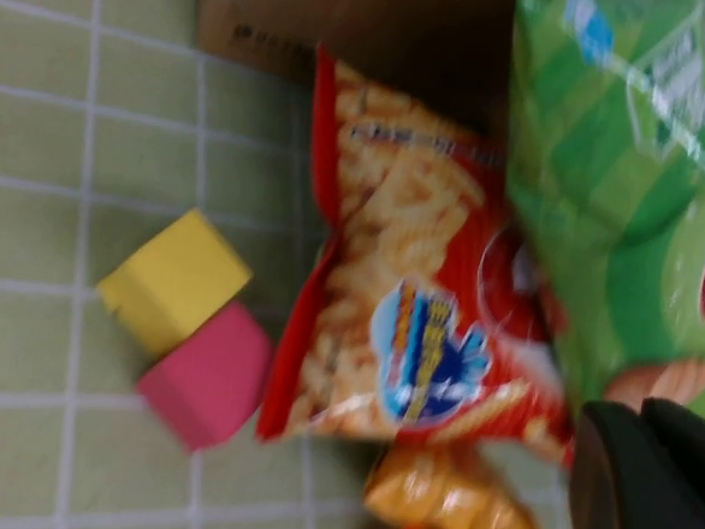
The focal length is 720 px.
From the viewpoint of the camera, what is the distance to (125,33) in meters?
0.341

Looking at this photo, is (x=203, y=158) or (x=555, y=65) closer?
(x=555, y=65)

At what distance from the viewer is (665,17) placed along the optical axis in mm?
228

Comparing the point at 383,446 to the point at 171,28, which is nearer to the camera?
the point at 383,446

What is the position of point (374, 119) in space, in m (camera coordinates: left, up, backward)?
(-0.010, 0.063, -0.314)

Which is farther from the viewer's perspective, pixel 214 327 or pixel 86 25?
pixel 86 25

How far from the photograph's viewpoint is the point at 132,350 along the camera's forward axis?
0.949 feet

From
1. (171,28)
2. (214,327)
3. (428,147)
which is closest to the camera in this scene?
(214,327)

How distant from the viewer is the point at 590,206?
0.258m

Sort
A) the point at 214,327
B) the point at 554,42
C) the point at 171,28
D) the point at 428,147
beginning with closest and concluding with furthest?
the point at 554,42, the point at 214,327, the point at 428,147, the point at 171,28

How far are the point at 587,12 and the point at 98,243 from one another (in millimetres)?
202

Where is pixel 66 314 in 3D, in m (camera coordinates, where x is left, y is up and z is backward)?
(0.110, -0.019, -0.281)

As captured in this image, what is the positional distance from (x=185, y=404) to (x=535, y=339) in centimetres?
14.6

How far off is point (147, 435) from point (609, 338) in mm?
181

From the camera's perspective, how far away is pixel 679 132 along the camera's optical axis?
0.236 meters

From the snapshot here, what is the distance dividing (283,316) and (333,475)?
0.241 ft

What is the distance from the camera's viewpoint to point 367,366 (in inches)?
10.87

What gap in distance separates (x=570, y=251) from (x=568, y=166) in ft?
0.125

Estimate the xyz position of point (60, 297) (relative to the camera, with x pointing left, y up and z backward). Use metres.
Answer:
(0.113, -0.013, -0.282)

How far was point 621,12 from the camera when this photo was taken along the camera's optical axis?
22.1 centimetres

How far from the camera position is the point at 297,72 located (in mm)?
370

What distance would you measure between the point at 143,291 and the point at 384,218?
0.097 meters

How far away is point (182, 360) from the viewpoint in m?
0.260
